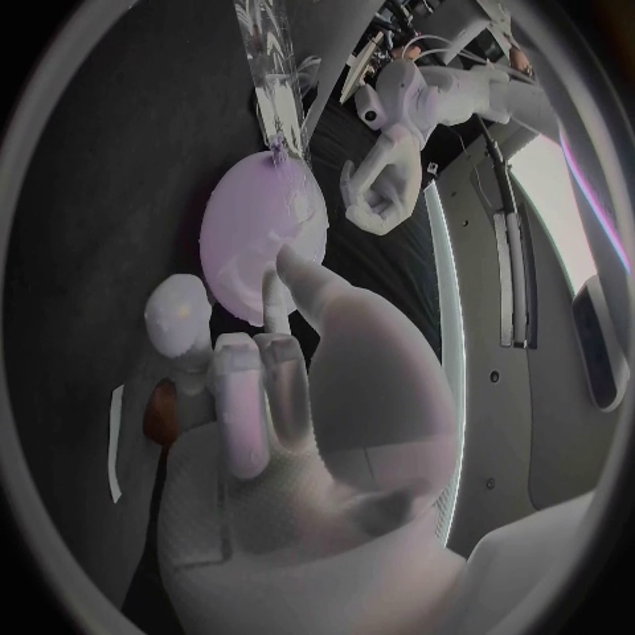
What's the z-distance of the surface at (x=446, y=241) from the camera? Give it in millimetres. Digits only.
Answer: 1666
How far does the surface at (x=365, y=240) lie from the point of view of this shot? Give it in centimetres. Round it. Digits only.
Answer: 118
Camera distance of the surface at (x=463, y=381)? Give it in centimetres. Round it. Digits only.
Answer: 106
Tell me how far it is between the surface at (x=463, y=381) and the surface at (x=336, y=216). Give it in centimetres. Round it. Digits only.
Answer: 138
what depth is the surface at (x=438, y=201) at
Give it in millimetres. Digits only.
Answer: 1926
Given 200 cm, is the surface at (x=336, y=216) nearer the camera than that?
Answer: Yes.
